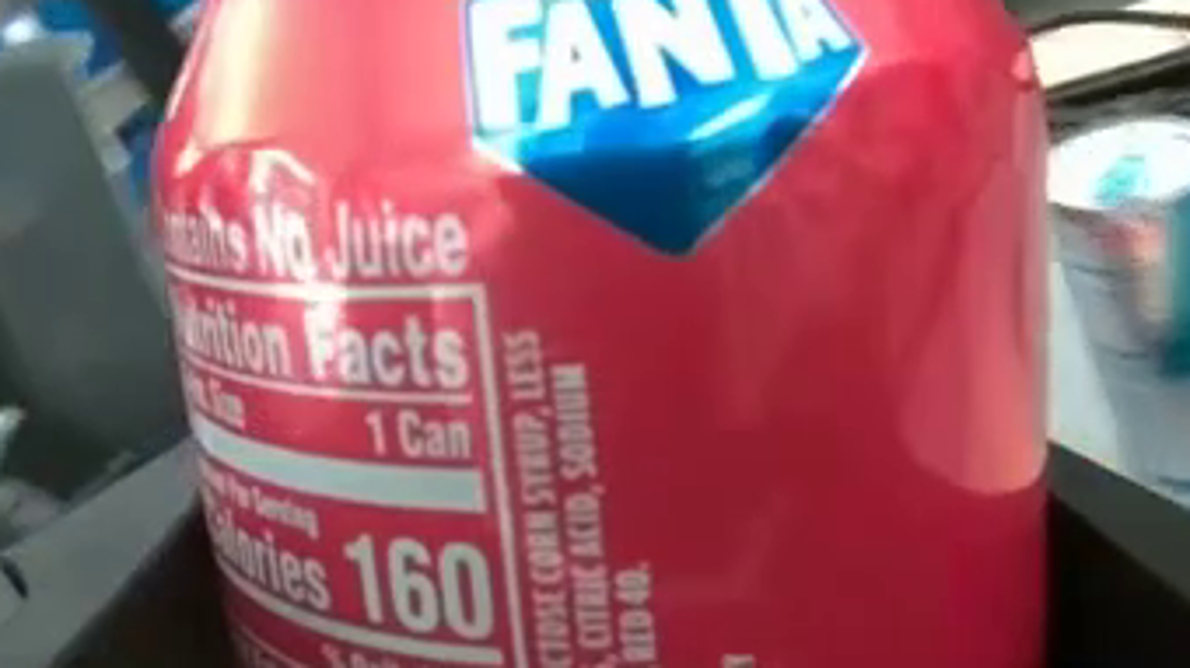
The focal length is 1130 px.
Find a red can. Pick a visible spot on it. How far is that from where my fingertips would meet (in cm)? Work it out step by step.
Where the fingertips would meet: at (559, 476), depth ≈ 10.9 cm
Red can: at (603, 138), depth ≈ 5.9 cm
Forward = object depth − fingertip depth = 5.9 − 10.9 = -5.0 cm
Right of the fingertips ≈ -0.2 cm
Down from the fingertips ≈ -2.6 cm
Total distance = √(forward² + right² + down²) = √((-5.0)² + (-0.2)² + (-2.6)²) = 5.6 cm
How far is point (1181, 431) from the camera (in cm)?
38.3
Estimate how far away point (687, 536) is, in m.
0.063
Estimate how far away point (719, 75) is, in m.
0.060
